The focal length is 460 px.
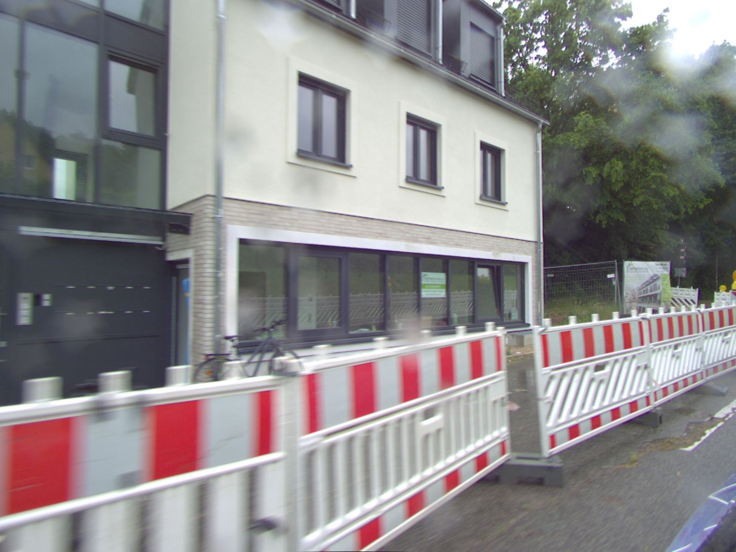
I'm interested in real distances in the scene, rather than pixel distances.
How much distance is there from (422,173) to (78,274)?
684 cm

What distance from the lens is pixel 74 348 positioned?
6.54 m

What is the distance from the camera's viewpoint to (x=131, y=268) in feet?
23.2

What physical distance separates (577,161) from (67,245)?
58.6ft

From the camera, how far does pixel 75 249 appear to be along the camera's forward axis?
21.6 feet

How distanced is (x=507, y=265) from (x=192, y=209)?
8.68 metres

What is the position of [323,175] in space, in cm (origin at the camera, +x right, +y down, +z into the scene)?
(-74, -161, 753)

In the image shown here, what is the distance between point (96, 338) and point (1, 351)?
3.70 feet

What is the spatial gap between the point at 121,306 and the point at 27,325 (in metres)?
1.20

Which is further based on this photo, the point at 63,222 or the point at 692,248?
the point at 692,248

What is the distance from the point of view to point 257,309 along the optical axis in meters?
9.88

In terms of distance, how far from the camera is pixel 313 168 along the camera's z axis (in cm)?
741

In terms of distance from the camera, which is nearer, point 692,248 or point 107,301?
point 107,301

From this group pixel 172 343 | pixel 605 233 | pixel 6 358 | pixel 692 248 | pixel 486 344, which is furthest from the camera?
pixel 692 248

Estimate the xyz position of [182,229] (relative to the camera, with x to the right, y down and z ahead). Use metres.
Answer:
(-2.85, -0.68, 6.93)

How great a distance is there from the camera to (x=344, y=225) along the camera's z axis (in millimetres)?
7792

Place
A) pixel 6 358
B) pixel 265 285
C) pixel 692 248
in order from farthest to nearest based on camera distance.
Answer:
pixel 692 248 > pixel 265 285 > pixel 6 358

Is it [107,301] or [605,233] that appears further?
[605,233]

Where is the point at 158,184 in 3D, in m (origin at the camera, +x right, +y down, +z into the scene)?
(-3.60, -1.51, 7.71)

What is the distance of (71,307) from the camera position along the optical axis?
21.3ft

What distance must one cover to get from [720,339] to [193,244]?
7.74m

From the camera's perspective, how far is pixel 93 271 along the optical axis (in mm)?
6731

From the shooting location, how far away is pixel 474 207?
408 inches
